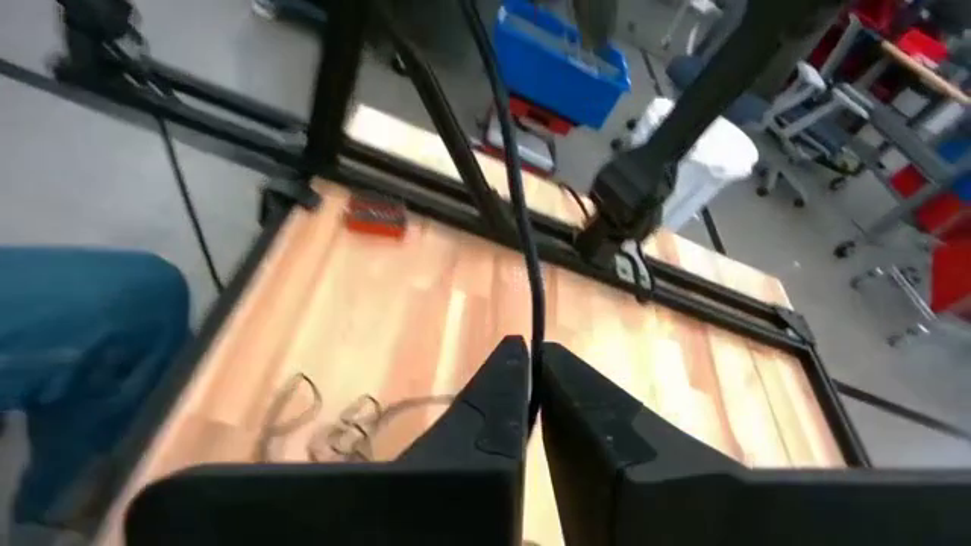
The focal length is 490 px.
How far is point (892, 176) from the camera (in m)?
3.066
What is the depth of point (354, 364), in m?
0.433
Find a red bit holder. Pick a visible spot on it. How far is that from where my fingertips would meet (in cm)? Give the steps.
Where the fingertips would meet: pixel (535, 359), depth ≈ 10.9 cm
Red bit holder: pixel (375, 217), depth ≈ 54.4 cm
Ahead = object depth − fingertip depth = 54.4 − 10.9 = 43.5 cm
Right of the fingertips ≈ -13.5 cm
Down from the fingertips ≈ -8.3 cm
Distance = √(ahead² + right² + down²) = √(43.5² + (-13.5)² + (-8.3)²) = 46.3 cm
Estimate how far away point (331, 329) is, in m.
0.447
